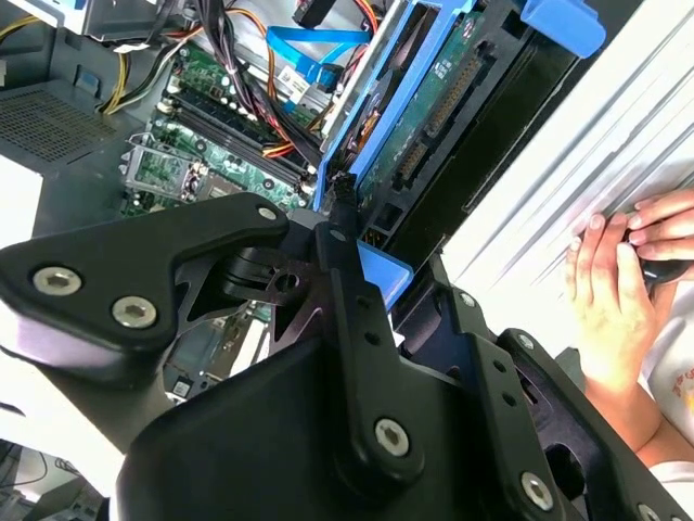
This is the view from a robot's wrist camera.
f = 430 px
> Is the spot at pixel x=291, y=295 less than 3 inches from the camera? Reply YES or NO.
NO
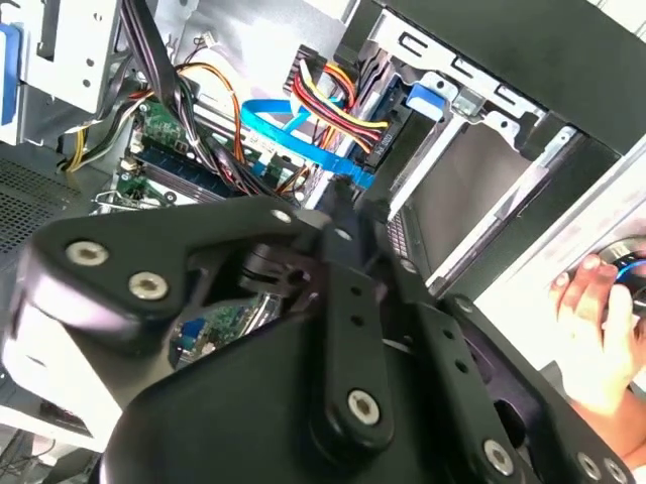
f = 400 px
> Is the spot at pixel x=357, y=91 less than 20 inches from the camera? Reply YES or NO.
YES
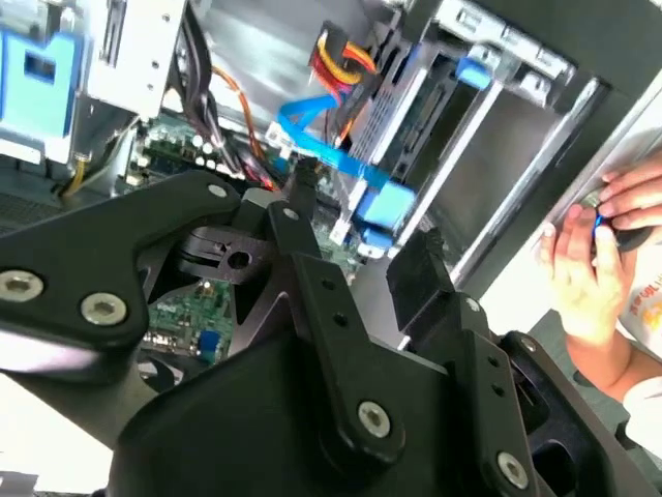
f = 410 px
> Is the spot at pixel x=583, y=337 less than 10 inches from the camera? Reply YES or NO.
NO
